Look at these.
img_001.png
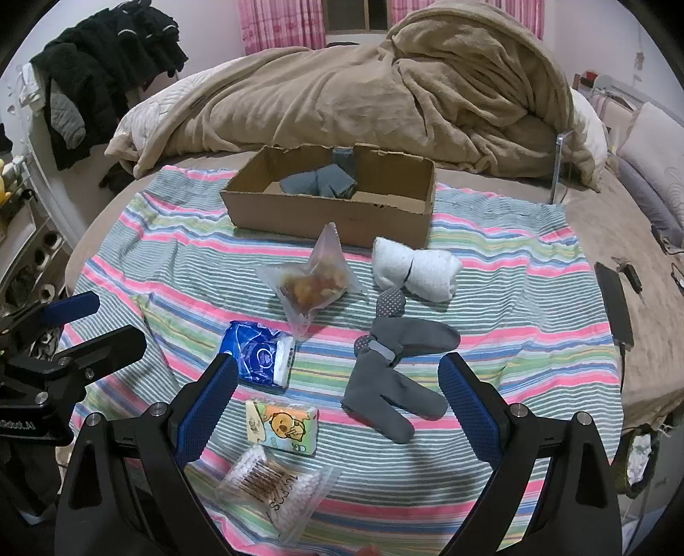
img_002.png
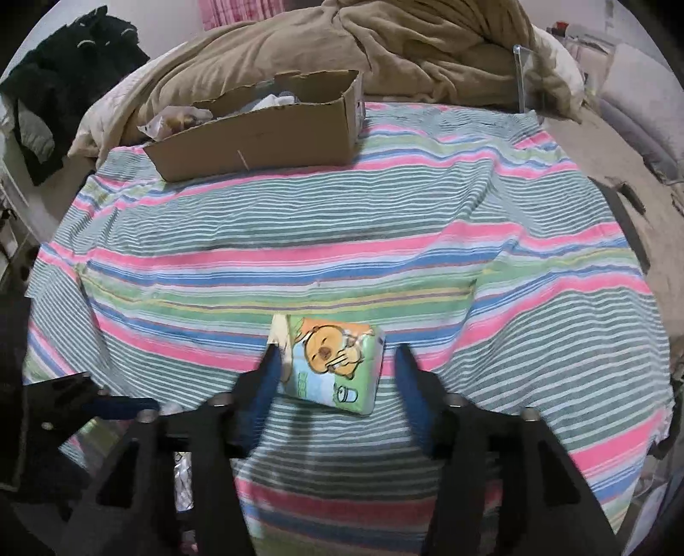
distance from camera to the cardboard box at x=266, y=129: 20.1 cm.
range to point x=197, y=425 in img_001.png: 6.9 cm.
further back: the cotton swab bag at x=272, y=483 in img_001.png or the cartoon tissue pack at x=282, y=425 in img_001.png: The cartoon tissue pack.
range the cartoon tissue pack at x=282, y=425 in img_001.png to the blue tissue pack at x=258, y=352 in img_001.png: 7.3 cm.
